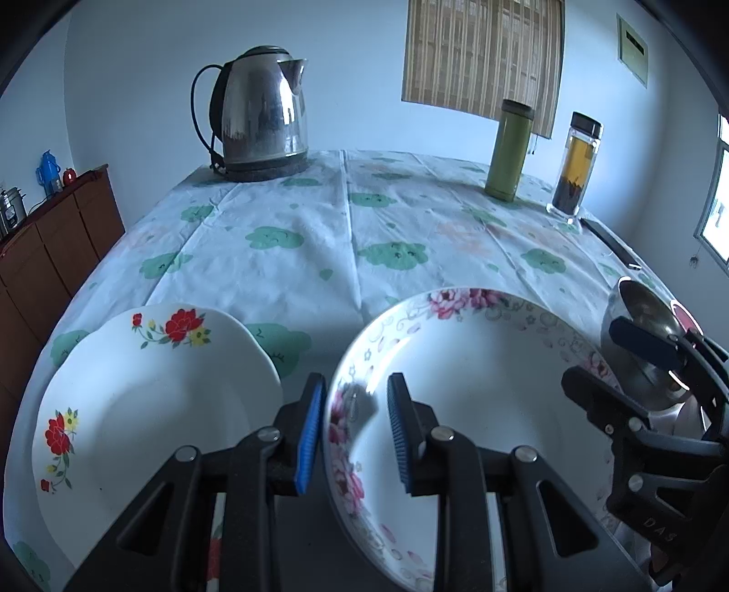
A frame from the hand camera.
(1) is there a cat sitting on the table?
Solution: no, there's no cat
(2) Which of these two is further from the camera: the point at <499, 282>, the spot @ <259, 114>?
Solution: the spot @ <259, 114>
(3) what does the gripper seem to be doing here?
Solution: it looks like it's gripping or about to grip the rim of a floral plate on the table.
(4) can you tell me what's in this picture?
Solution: a black gripper is reaching over a table with a leafy patterned cloth, where there are two floral plates, a metal kettle, a couple of upright bottles and some metal bowls or cups off to the right.
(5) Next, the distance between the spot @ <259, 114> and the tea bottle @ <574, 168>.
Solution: roughly 56 cm
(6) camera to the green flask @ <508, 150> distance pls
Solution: roughly 36 cm
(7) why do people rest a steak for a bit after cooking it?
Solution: resting helps the meat hold on to its juices when you cut it.
